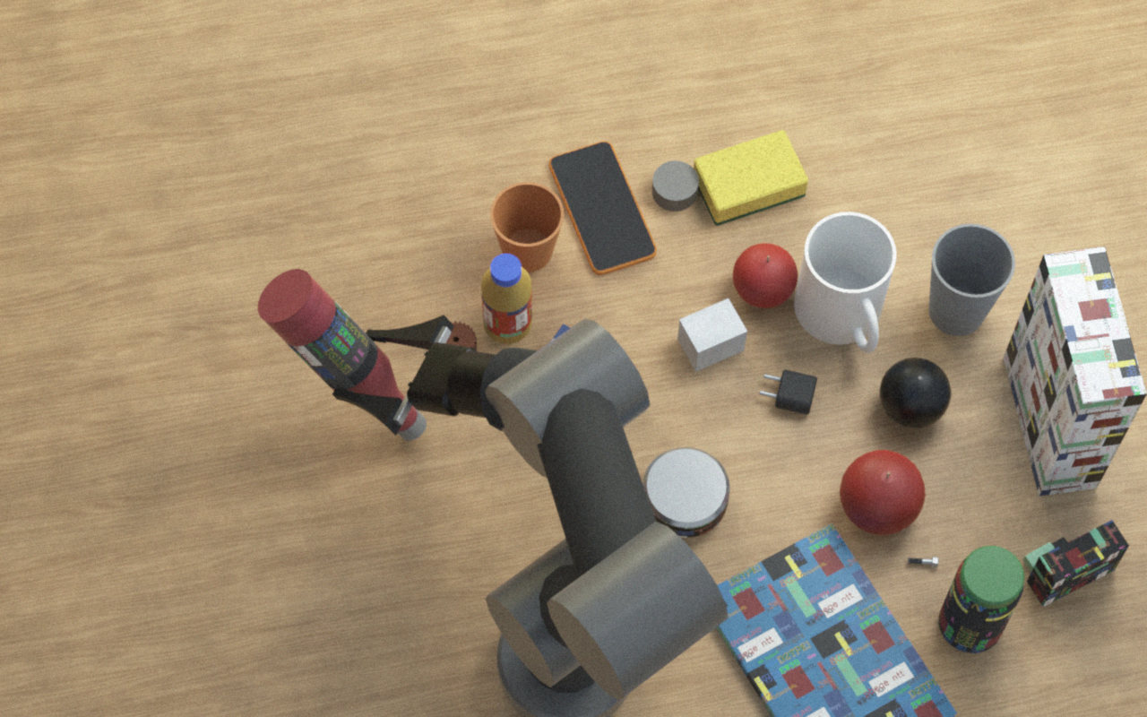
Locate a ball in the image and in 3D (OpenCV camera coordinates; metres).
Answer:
[915,393], at (0.333, 0.034, 2.371)

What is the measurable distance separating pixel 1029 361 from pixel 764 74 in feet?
1.50

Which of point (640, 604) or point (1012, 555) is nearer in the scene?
point (640, 604)

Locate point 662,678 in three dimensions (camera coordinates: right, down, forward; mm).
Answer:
(85, 304, 2313)

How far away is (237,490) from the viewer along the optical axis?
239.2 cm

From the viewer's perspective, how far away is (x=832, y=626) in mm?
2324

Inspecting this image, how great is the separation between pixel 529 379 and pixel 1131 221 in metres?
0.76

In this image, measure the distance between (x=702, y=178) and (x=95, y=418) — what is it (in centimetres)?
66.2

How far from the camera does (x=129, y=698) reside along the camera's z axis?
7.542ft

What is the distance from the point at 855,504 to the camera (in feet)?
7.64

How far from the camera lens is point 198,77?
8.520 feet

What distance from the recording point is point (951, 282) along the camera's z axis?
2.48 metres

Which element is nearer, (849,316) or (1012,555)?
(1012,555)

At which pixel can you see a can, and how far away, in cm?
[687, 490], 235.8 cm

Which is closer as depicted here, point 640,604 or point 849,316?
point 640,604

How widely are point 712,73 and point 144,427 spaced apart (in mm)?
711

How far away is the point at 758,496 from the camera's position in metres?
2.39

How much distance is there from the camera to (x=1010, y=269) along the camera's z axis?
7.837 feet

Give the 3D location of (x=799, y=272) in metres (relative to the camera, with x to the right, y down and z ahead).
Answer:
(0.227, -0.087, 2.440)
